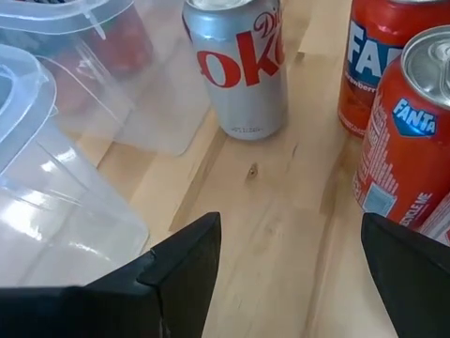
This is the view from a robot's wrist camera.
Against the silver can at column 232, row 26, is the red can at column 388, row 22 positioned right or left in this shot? right
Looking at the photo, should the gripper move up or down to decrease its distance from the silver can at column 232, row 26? up
